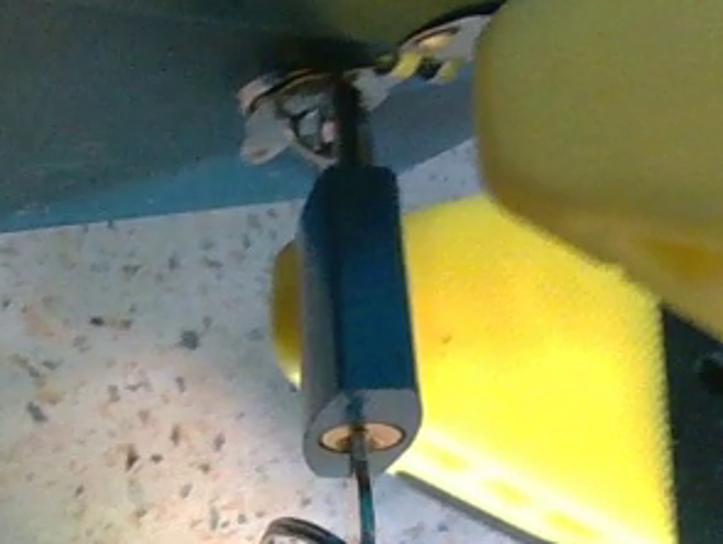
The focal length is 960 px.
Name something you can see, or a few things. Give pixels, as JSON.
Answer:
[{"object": "small silvery latch", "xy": [300, 113]}]

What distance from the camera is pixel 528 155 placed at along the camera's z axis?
0.062 m

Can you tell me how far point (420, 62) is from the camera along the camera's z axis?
10.5cm

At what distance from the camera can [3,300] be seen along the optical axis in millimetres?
122

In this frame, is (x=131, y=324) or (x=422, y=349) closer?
(x=422, y=349)

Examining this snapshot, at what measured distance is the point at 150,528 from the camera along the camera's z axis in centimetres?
12.8

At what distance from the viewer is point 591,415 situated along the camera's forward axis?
0.411ft

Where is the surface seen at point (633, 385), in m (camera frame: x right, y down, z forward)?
(0.037, 0.015, 0.129)

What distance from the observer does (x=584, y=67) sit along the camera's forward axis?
0.198ft

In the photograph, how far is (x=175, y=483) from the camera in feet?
0.442

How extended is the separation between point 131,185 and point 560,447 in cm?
6.4

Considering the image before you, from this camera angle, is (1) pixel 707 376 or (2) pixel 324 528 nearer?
(1) pixel 707 376

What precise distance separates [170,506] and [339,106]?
64 mm

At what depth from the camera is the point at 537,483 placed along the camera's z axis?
120 mm

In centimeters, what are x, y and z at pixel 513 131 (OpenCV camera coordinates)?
(1.0, -0.9, 6.3)

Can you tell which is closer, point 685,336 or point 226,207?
point 685,336

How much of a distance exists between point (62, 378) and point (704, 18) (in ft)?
0.315

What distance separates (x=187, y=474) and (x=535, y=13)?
9.4cm
